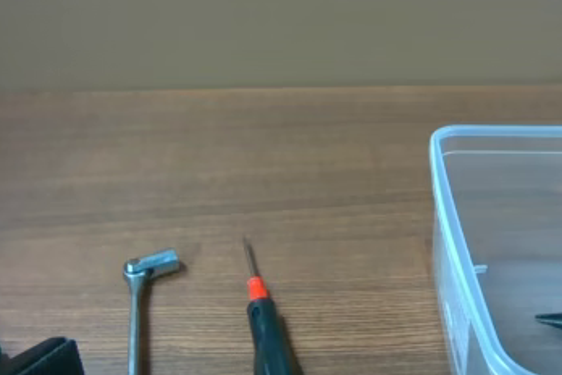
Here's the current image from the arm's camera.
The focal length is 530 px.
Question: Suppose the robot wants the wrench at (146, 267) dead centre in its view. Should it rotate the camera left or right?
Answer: Left

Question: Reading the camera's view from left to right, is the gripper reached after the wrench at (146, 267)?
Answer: Yes

